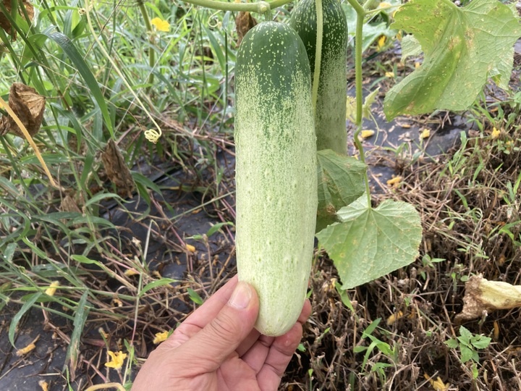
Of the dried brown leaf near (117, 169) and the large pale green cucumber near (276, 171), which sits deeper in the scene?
Farther: the dried brown leaf
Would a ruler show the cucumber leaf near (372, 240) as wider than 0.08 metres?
yes
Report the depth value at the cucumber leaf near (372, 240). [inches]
The camera is 24.4 inches from the cucumber leaf near (372, 240).
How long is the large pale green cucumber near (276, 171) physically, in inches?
Around 9.9 inches, longest side.
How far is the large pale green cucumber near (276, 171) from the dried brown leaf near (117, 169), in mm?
Close to 261 millimetres.
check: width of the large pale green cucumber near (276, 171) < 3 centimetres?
no
